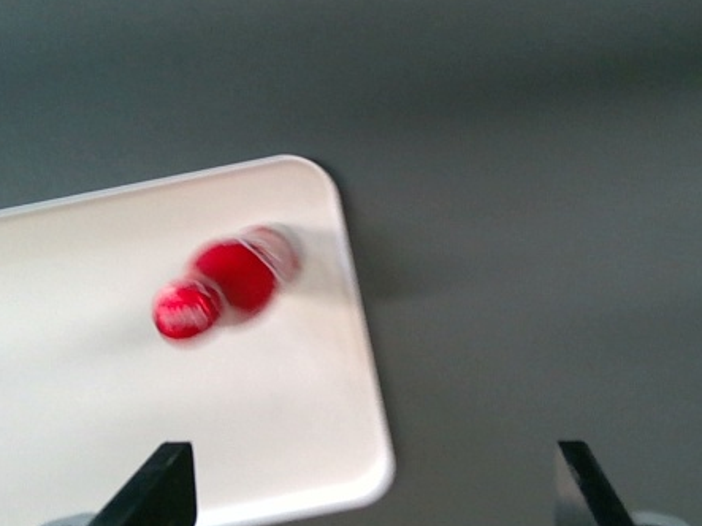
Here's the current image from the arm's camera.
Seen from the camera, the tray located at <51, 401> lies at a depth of 44.9cm.
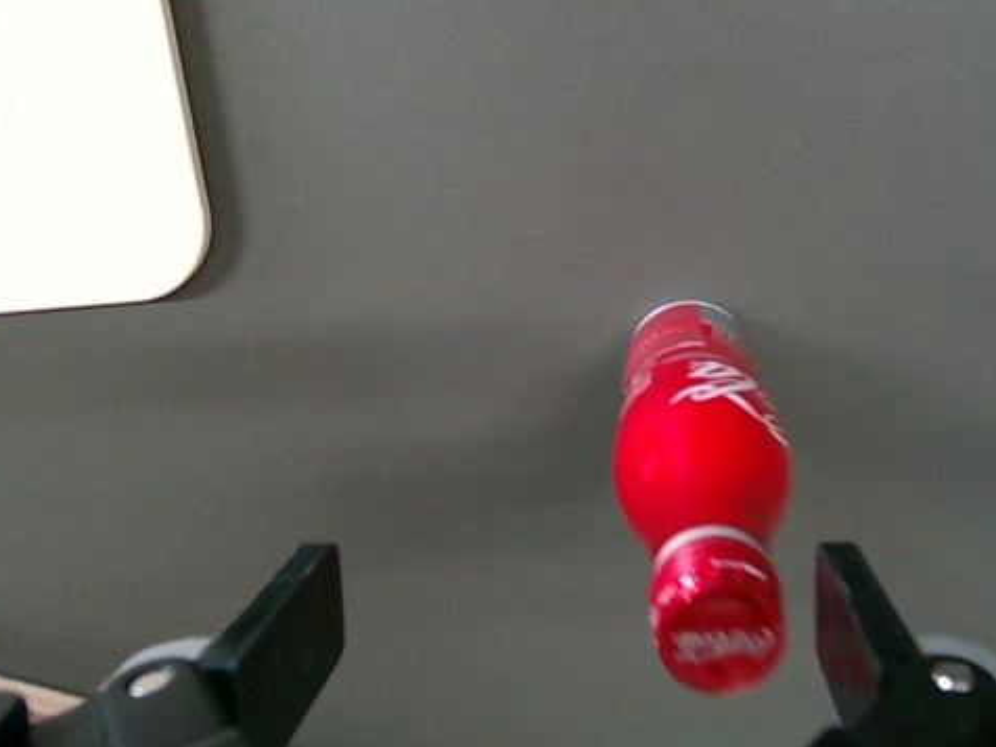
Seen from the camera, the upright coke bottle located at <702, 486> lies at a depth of 18.4cm.
